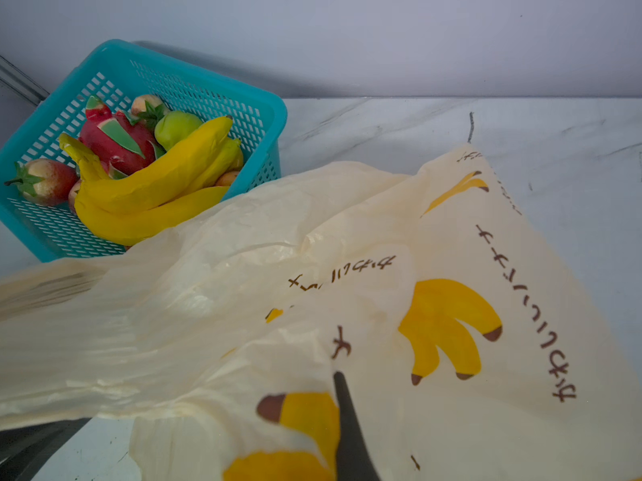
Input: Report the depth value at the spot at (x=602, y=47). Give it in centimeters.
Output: 29.2 cm
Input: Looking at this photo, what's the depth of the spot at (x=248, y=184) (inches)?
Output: 10.3 in
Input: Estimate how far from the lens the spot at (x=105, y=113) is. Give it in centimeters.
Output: 35.8 cm
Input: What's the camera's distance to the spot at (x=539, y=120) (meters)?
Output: 0.329 m
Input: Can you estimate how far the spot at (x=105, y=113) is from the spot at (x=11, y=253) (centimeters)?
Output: 29.2 cm
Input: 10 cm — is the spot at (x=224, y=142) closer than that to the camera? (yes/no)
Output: no
